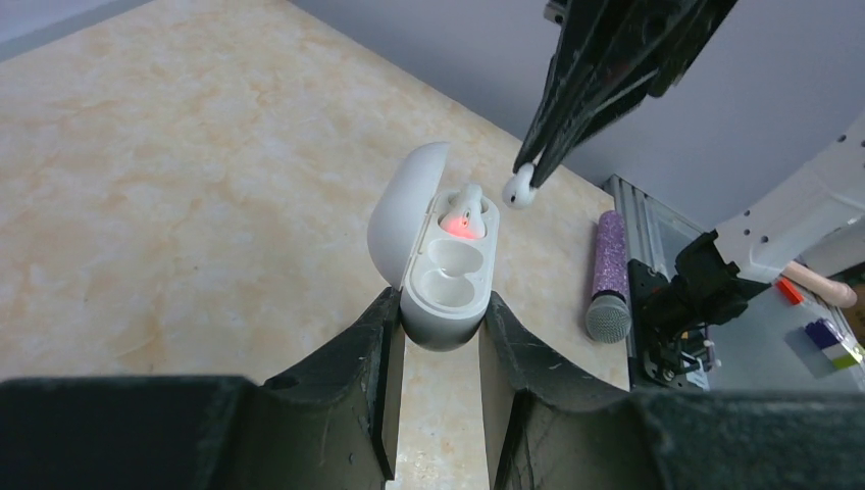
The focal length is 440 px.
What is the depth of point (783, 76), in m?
0.647
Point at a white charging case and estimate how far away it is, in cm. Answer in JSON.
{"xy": [434, 264], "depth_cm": 12.7}
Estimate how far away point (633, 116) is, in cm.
73.5
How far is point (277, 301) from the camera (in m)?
0.375
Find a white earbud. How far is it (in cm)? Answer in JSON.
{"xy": [517, 193], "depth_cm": 20.1}
